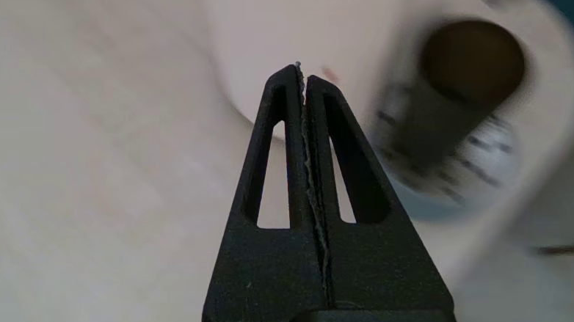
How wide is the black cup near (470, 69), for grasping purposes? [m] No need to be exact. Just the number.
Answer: 0.06
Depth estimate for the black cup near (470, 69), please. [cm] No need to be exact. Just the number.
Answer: 34
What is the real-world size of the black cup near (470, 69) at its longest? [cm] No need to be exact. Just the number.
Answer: 13
